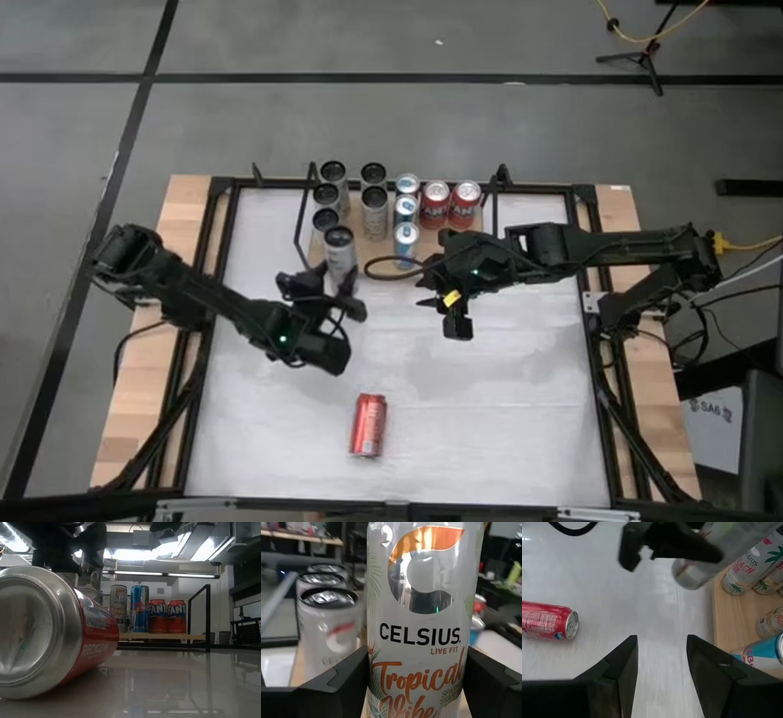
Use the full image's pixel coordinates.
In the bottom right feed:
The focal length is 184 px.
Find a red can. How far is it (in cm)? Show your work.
Pixel: (539, 620)
Edge pixels: (536, 637), (541, 603)
Apparent span = sqrt((541 - 536)^2 + (637 - 603)^2) = 34 px
Real span: about 6.0 cm
Depth = focal length * real span / apparent span = 184 * 6.0 / 34 = 32.5 cm
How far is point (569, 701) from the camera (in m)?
0.035
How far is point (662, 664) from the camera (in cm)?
36.8
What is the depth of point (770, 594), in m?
0.361
